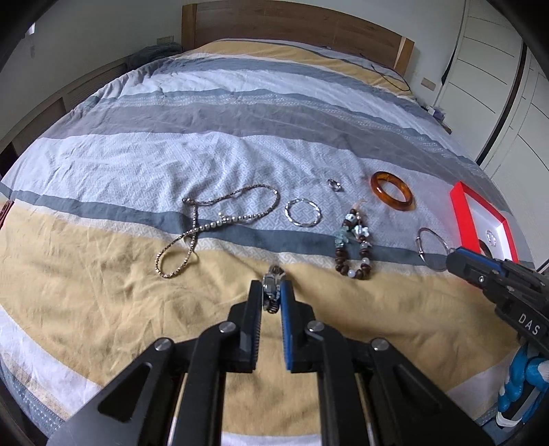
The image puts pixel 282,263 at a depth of 19.1 centimeters.
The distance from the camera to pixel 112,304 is 14.1 centimeters.
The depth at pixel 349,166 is 29.8 centimeters.
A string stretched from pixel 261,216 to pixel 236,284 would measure 7.8 centimeters.
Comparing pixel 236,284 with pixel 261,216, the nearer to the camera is pixel 236,284.
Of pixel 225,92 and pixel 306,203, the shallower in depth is pixel 306,203.
